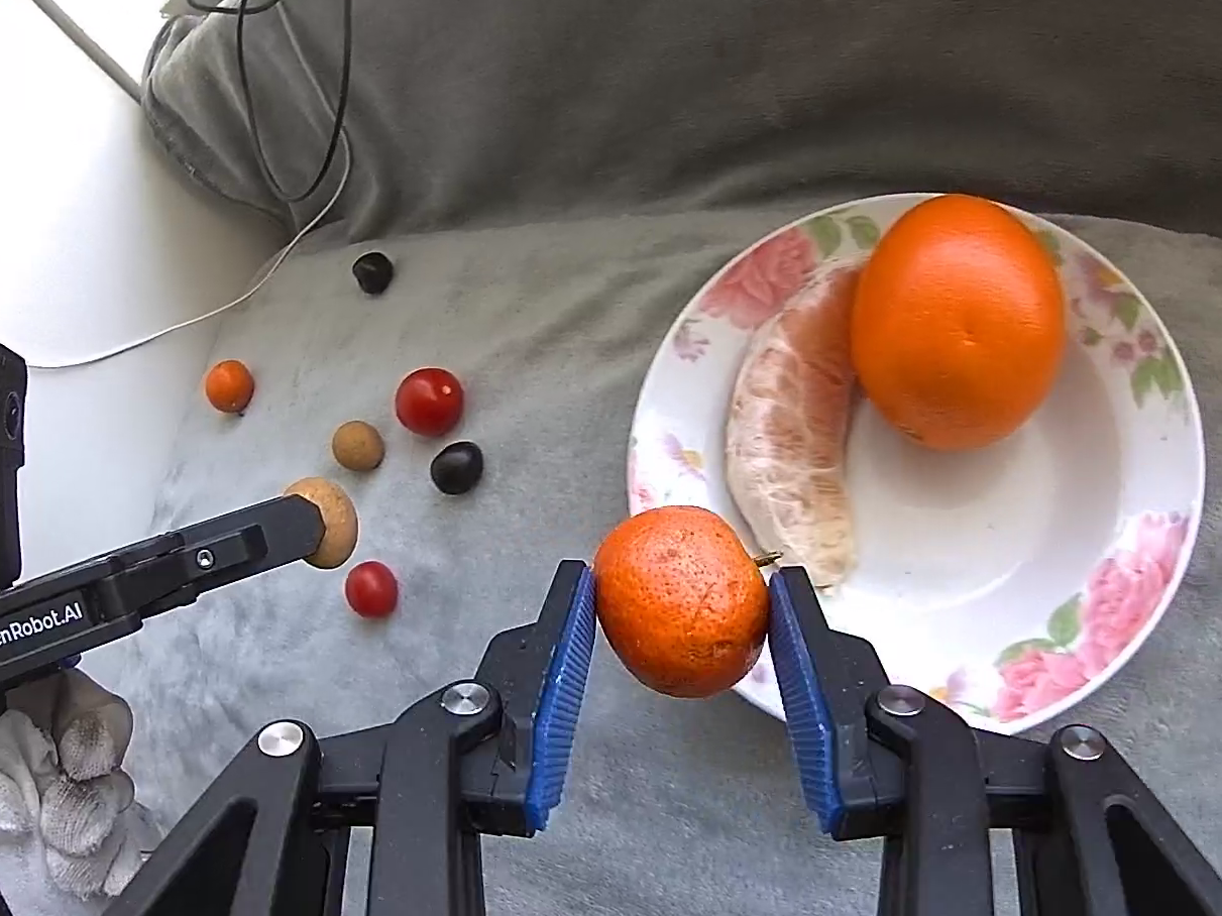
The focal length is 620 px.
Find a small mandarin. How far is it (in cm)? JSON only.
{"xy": [681, 599], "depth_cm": 11.1}
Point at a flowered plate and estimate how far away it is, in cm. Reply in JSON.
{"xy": [1134, 484], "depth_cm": 14.6}
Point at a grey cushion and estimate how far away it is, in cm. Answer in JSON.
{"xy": [873, 9], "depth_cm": 18.1}
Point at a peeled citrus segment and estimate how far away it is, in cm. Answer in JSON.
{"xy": [797, 431], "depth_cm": 18.5}
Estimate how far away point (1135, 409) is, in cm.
15.3
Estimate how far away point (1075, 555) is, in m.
0.152
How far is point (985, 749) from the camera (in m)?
0.070
